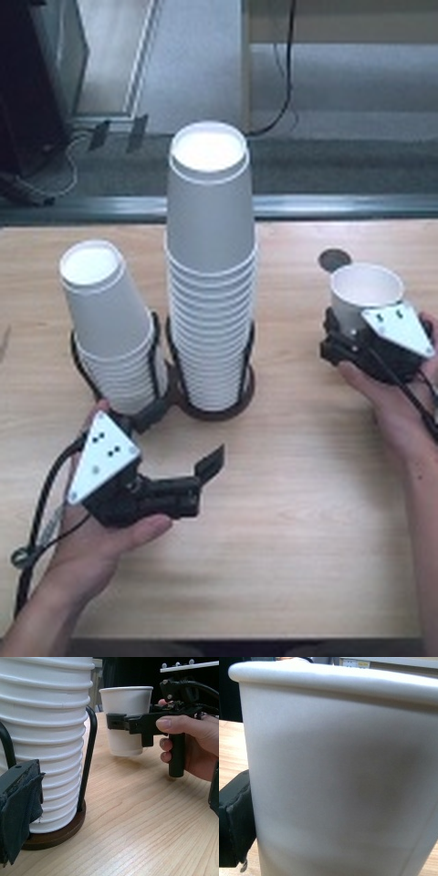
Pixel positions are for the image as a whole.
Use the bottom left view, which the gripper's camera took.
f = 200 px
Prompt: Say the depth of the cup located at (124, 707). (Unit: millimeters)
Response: Approximately 312 mm.

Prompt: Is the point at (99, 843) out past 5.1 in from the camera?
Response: yes

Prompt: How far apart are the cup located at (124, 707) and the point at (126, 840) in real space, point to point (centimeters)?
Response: The distance is about 19.8 cm.

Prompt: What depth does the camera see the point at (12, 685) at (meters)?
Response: It's roughly 0.128 m from the lens.

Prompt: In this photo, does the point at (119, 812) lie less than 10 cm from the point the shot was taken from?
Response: no

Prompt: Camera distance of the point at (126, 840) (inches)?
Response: About 8.7 in from the camera.

